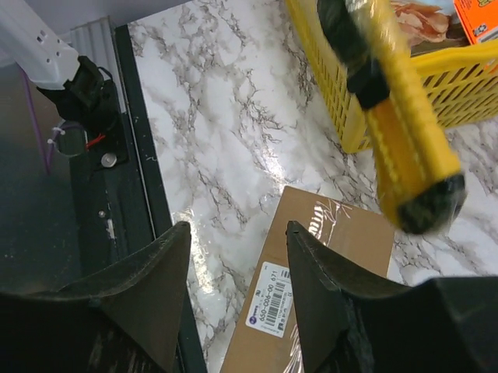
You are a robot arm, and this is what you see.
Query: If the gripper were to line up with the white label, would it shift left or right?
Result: right
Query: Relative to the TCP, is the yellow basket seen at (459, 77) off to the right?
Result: yes
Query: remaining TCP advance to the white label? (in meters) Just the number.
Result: 0.05
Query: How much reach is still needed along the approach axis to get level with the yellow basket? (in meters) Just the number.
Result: 0.22
